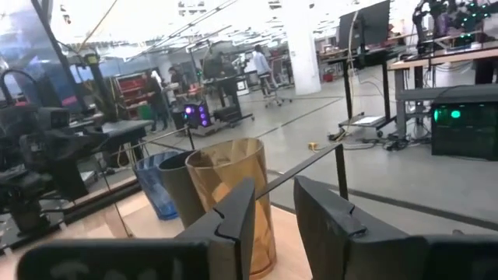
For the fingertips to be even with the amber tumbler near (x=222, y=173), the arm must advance 13 cm.
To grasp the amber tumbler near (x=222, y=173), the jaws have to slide left.
